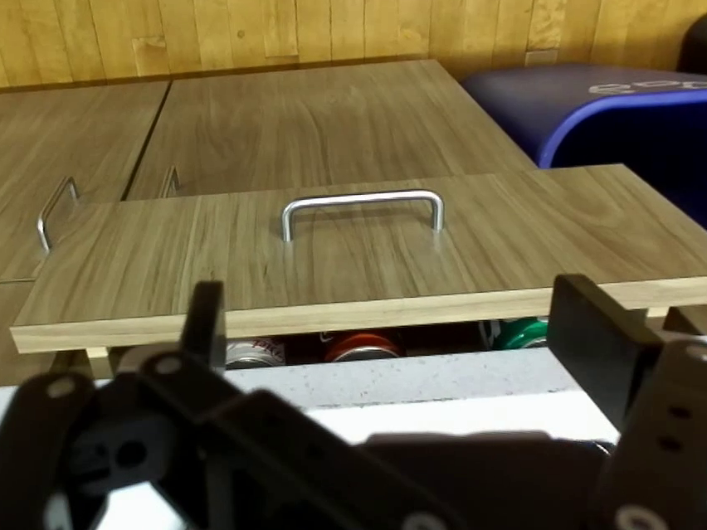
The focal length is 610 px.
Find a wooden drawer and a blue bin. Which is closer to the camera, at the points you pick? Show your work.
Wooden drawer: pixel (369, 273), depth ~ 36.4 cm
Blue bin: pixel (701, 130), depth ~ 73.7 cm
Depths: 36.4 < 73.7
Closer to the camera: wooden drawer
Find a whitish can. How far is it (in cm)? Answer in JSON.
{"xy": [255, 352], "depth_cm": 37.4}
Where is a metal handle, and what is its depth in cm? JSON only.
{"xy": [402, 194], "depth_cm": 39.5}
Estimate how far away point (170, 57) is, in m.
1.057
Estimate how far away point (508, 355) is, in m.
0.350
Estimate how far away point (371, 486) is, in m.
0.077
